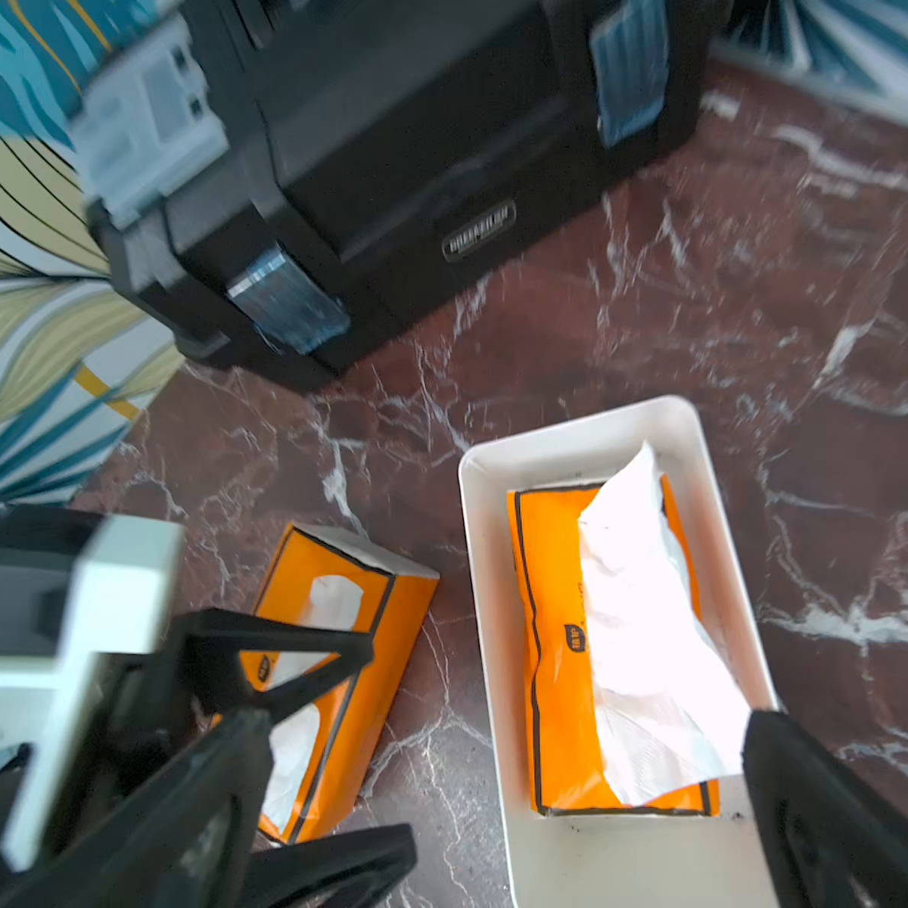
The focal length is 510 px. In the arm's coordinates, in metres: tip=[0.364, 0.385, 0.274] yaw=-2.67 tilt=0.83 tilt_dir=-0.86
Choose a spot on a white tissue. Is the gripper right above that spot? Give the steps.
White tissue: pixel (642, 629)
Going straight down, the gripper lands at: (585, 679)
Offset right in the picture ≈ 0.028 m
Offset up in the picture ≈ 0.023 m
Picture right, in the arm's axes = (cos(yaw), sin(yaw)) = (cos(-2.67), sin(-2.67)) = (-0.891, -0.454)
Picture up, in the arm's axes = (-sin(yaw), cos(yaw)) = (0.454, -0.891)
Move = offset right × picture right + offset up × picture up = 0.028 × (-0.891, -0.454) + 0.023 × (0.454, -0.891) = (-0.015, -0.033) m
Target = tip + move = (0.364, 0.385) + (-0.015, -0.033) = (0.349, 0.352) m
Length of the move = √((-0.015)² + (-0.033)²) = 0.036 m
Lined up (within 0.02 m)? 0.036 ≥ 0.02, so no
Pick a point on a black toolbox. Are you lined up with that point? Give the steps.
Black toolbox: pixel (414, 157)
Going straight down, the gripper lands at: (585, 679)
Offset right in the picture ≈ -0.084 m
Offset up in the picture ≈ 0.269 m
Picture right, in the arm's axes = (cos(yaw), sin(yaw)) = (cos(-2.67), sin(-2.67)) = (-0.891, -0.454)
Picture up, in the arm's axes = (-sin(yaw), cos(yaw)) = (0.454, -0.891)
Move = offset right × picture right + offset up × picture up = -0.084 × (-0.891, -0.454) + 0.269 × (0.454, -0.891) = (0.197, -0.202) m
Target = tip + move = (0.364, 0.385) + (0.197, -0.202) = (0.561, 0.183) m
Length of the move = √(0.197² + (-0.202)²) = 0.282 m
Lined up (within 0.02 m)? 0.282 ≥ 0.02, so no
